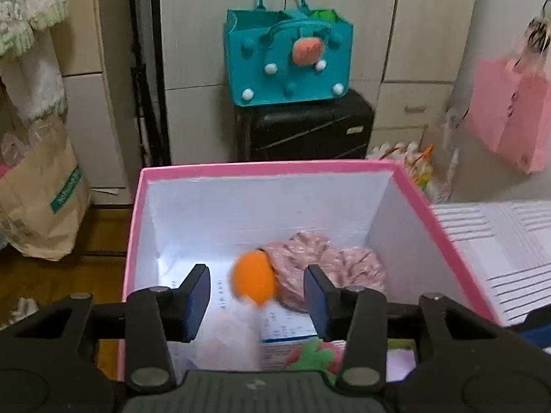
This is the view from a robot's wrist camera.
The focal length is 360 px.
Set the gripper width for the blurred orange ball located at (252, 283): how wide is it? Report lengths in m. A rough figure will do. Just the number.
0.04
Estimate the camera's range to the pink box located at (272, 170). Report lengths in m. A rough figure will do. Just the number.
0.27
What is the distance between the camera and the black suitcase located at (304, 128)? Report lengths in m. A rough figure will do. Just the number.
0.86
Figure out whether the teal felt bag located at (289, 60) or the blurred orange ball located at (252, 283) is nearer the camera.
blurred orange ball
